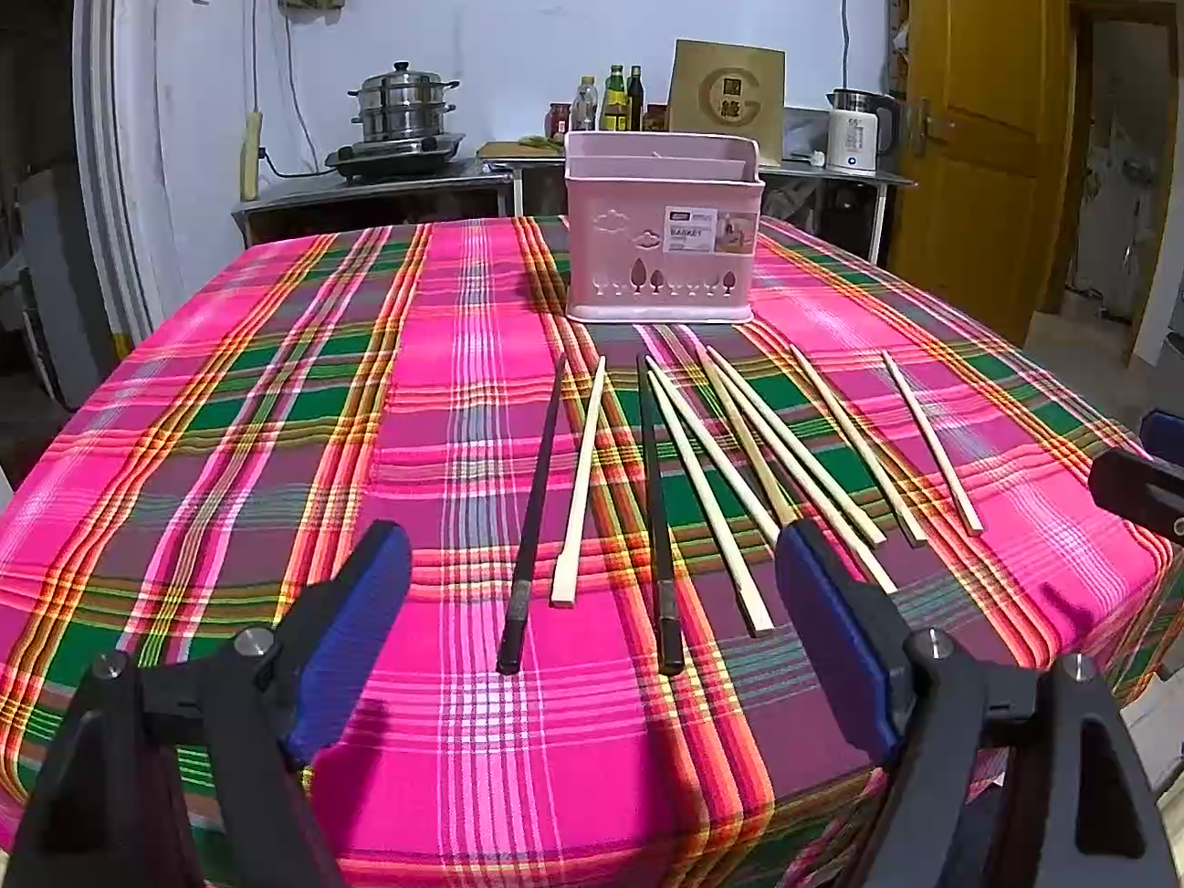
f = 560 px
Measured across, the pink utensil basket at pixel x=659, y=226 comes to 13.8cm.
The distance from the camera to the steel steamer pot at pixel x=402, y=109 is 128.3cm.
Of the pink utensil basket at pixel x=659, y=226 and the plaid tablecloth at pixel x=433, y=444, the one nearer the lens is the plaid tablecloth.
